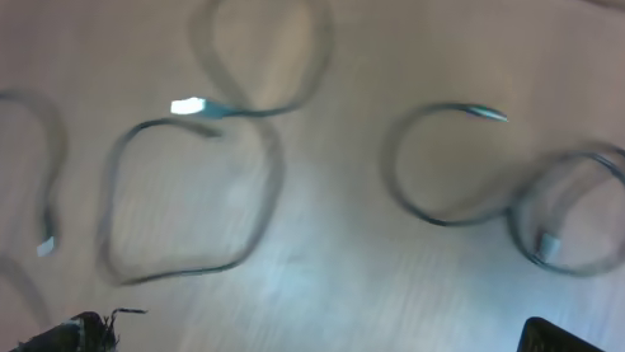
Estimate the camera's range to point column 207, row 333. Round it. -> 40 cm.
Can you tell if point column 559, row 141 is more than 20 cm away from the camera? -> Yes.
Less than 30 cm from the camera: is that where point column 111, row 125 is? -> No.
